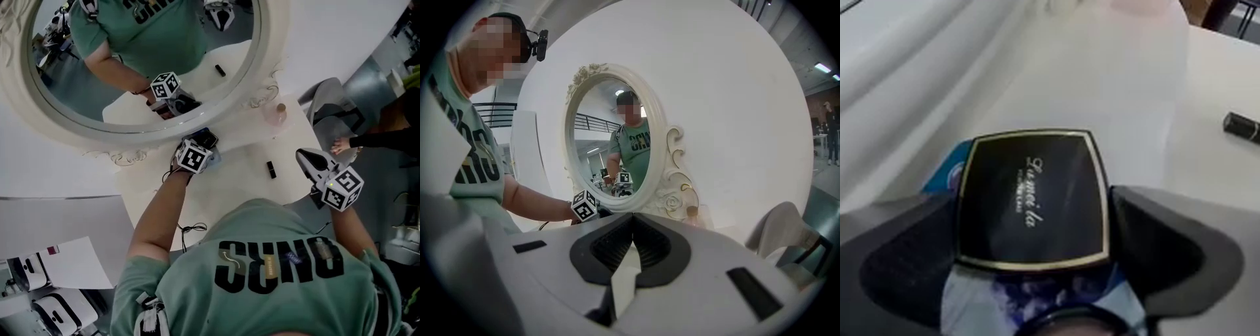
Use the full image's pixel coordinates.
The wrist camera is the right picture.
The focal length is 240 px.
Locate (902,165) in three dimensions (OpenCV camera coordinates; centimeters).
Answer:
(-5.4, 0.2, 8.2)

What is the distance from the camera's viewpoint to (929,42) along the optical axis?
0.064 meters

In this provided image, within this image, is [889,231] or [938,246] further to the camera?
[938,246]

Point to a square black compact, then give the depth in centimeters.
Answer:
(1030,179), 11.3 centimeters

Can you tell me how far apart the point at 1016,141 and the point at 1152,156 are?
0.086 meters

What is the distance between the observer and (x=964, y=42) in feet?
0.251

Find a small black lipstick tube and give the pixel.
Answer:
(1253, 131)

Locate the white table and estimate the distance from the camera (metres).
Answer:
(1151, 89), 0.175 metres

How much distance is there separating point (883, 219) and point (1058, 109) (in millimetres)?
124

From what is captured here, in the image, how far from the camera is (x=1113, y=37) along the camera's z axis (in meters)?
0.212

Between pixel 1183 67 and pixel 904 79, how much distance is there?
0.221 meters

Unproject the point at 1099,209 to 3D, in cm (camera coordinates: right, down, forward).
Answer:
(2.2, 1.9, 11.4)

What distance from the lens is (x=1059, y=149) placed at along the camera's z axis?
0.115m

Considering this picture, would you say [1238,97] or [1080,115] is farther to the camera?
[1238,97]

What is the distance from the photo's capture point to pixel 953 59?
7.6 centimetres

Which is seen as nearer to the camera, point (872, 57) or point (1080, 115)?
point (872, 57)

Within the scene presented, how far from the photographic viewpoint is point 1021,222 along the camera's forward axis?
112 millimetres

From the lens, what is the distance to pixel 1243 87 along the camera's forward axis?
311mm

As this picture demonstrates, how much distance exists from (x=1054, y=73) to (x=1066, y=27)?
7.4 cm

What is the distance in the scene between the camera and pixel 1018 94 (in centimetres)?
16.9
